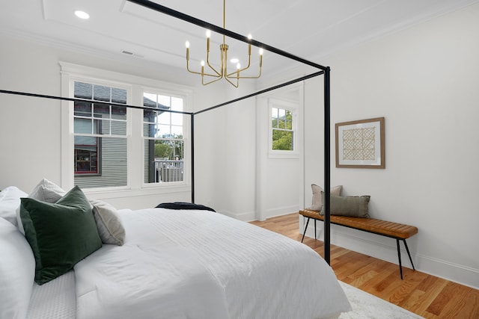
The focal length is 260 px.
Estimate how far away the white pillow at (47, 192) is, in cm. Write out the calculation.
Endpoints: (35, 186), (57, 200)
True size ≈ 15.6 cm
Apparent size = √((57 − 35)² + (200 − 186)²) = 26 px
Depth = focal length × true size ÷ apparent size = 260 × 15.6 ÷ 26 = 156.0 cm
